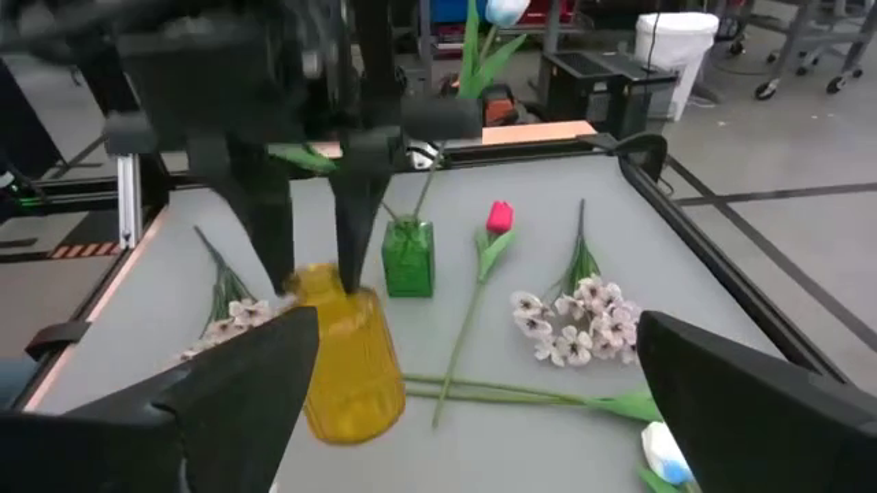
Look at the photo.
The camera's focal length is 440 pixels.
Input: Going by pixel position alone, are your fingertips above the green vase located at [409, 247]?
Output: no
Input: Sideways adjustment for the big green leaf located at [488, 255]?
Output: 4.5 cm right
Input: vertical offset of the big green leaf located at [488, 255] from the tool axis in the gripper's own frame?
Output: 13.7 cm down
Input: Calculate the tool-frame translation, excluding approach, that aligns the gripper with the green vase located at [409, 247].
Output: 4.5 cm left and 10.5 cm down
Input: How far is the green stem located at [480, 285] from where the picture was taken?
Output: 50.5 cm
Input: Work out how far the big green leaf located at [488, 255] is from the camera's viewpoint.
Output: 52.8 cm
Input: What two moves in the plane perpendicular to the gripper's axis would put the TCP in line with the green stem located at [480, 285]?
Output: 3.3 cm right and 16.1 cm down
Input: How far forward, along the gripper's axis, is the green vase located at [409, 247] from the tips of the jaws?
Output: 33.6 cm
